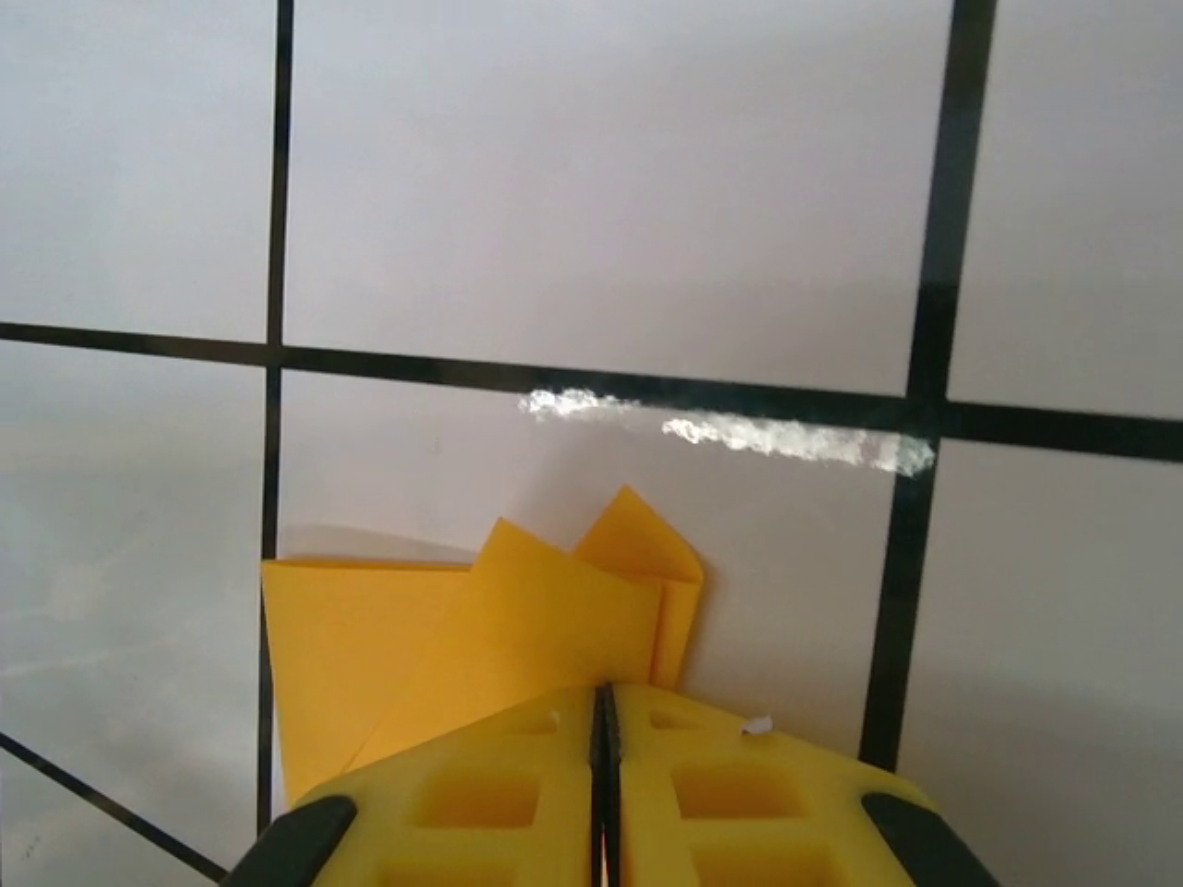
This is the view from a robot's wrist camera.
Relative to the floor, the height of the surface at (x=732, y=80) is 0 mm.
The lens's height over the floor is 82 mm.
